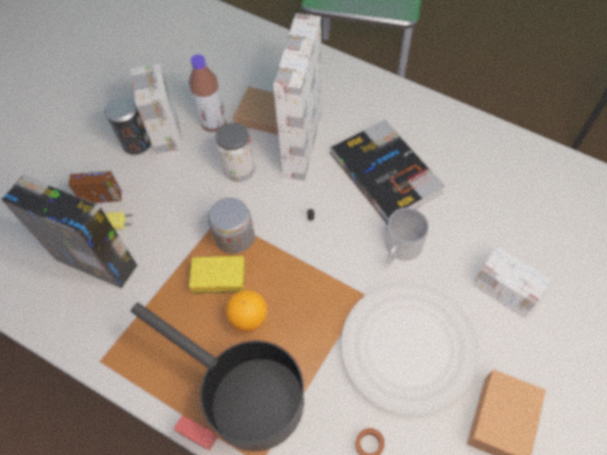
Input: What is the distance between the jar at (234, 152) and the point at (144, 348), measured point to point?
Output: 42.3 cm
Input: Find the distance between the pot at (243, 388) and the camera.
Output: 100.4 cm
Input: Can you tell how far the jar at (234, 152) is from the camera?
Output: 115.6 cm
